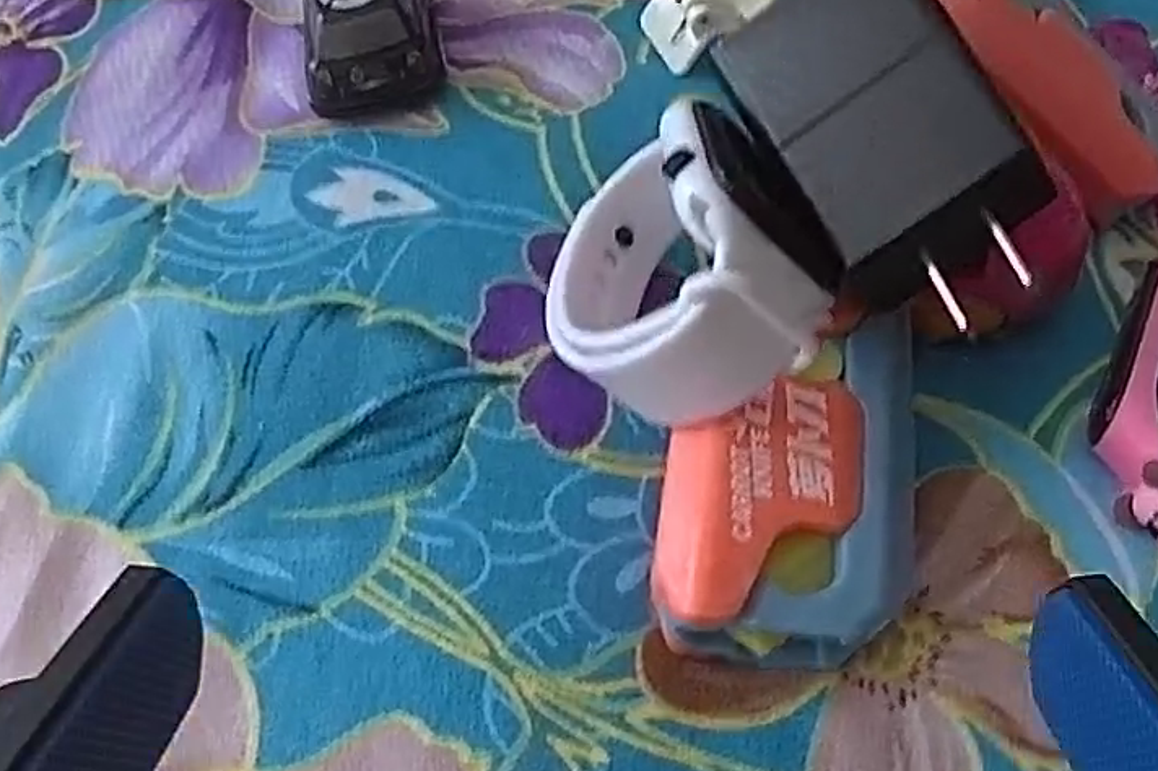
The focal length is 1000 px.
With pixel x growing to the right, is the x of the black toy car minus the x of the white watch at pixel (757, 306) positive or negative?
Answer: Negative.
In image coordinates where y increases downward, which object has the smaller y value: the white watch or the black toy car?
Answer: The black toy car.
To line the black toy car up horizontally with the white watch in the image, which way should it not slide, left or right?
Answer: Left.
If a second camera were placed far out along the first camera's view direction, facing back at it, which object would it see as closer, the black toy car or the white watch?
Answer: The black toy car.
